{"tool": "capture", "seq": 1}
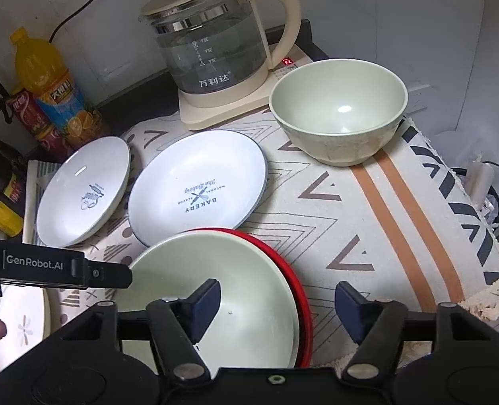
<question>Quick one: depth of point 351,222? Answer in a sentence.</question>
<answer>Relative to the camera, point 351,222 sits at a depth of 0.277m.</answer>
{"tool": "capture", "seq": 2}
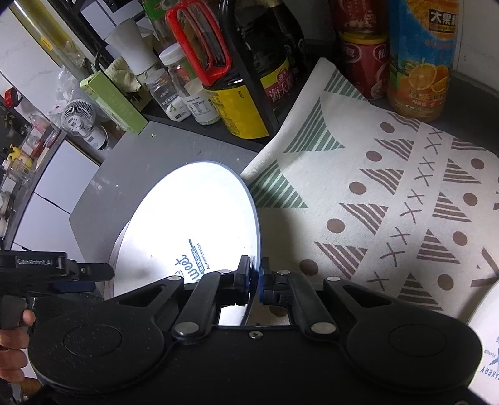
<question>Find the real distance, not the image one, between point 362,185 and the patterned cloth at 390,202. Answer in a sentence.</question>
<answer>As the crow flies, point 362,185 to the patterned cloth at 390,202 is 0.033m.</answer>
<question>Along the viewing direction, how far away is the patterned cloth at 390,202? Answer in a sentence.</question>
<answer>Seen from the camera, the patterned cloth at 390,202 lies at a depth of 0.190m.</answer>
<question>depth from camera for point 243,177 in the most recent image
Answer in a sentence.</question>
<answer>The picture puts point 243,177 in the most recent image at a depth of 0.234m.</answer>
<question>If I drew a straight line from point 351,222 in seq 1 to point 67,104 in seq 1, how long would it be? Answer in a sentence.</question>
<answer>The distance from point 351,222 in seq 1 to point 67,104 in seq 1 is 0.458m.</answer>
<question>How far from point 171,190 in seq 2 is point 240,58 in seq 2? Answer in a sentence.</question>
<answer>The straight-line distance between point 240,58 in seq 2 and point 171,190 in seq 2 is 0.130m.</answer>
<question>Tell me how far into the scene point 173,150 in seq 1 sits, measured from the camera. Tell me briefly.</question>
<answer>Point 173,150 in seq 1 sits 0.374m from the camera.</answer>
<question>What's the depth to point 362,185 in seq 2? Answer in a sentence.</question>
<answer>The camera sees point 362,185 in seq 2 at a depth of 0.209m.</answer>
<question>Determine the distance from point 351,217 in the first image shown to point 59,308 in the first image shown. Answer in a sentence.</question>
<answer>Taking depth into account, point 351,217 in the first image shown and point 59,308 in the first image shown are 0.381m apart.</answer>
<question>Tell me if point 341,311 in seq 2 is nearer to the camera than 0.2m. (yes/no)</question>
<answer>yes</answer>
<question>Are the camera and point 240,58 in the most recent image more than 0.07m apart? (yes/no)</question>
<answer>yes</answer>
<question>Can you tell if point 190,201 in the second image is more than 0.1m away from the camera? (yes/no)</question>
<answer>yes</answer>
